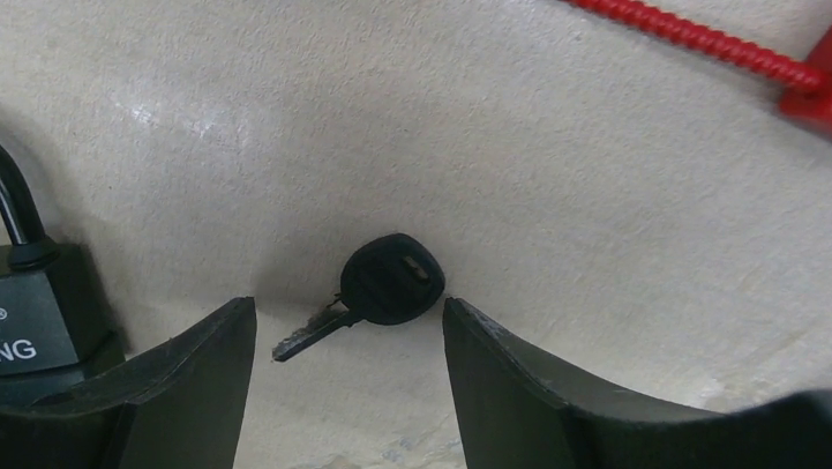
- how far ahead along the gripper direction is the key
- 6 mm
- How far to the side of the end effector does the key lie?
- Right: 12 mm
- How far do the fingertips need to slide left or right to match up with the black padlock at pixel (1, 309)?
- Left: 93 mm
